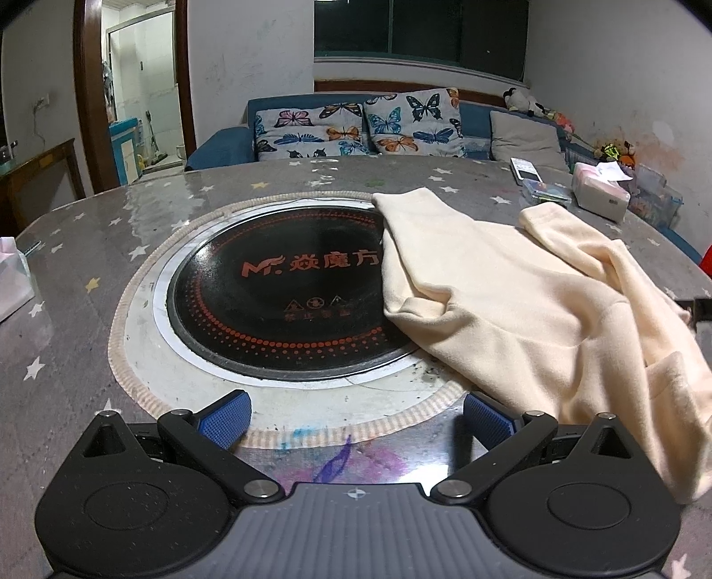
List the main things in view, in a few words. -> Table, cooktop, cloth, sofa, cushions, tissue pack, gripper
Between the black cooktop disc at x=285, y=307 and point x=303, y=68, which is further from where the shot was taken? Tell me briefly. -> Farther: point x=303, y=68
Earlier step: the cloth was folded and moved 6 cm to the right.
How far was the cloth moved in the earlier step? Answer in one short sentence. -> The cloth was moved 6 cm.
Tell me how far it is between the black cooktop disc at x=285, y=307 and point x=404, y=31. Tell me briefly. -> Around 3.00 metres, point to point.
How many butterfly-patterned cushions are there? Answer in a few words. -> Two cushions
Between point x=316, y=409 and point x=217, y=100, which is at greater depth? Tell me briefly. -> The farther one is point x=217, y=100.
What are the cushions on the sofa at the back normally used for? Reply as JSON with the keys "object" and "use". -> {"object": "cushions", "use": "resting or leaning on for comfort"}
